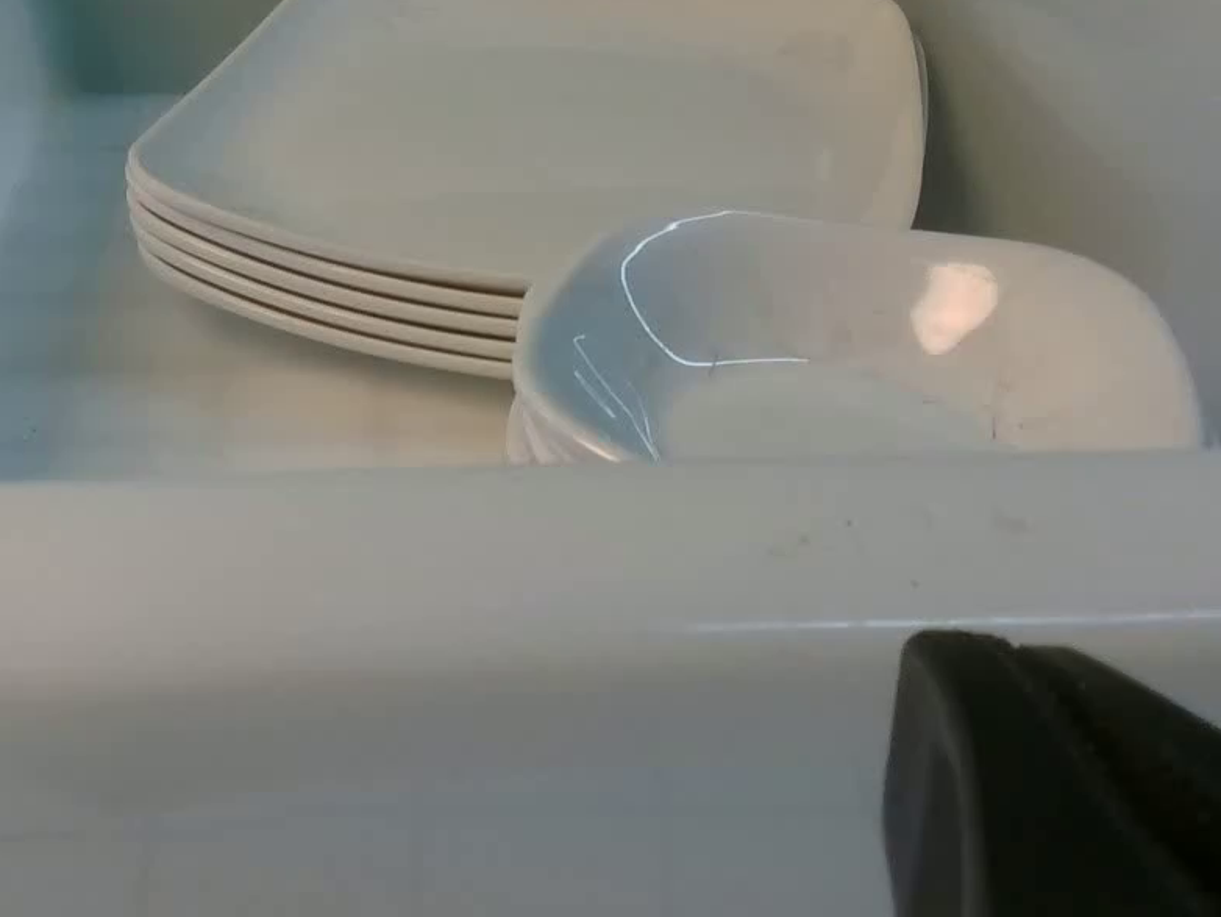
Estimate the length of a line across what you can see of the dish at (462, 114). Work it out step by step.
Physical size ≈ 23.2 cm
Edges: (182, 100), (920, 160)
Size in pixels = √((920 - 182)² + (160 - 100)²) = 740 px
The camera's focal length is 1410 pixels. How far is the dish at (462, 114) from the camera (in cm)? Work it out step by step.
Depth = focal length · physical size / size in pixels = 1410 · 23.2 / 740 = 44.2 cm
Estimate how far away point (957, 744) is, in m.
0.096
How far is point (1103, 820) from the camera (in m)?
0.089
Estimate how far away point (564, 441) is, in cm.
24.3
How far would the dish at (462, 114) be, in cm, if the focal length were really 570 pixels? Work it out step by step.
Depth = focal length · physical size / size in pixels = 570 · 23.2 / 740 = 17.9 cm
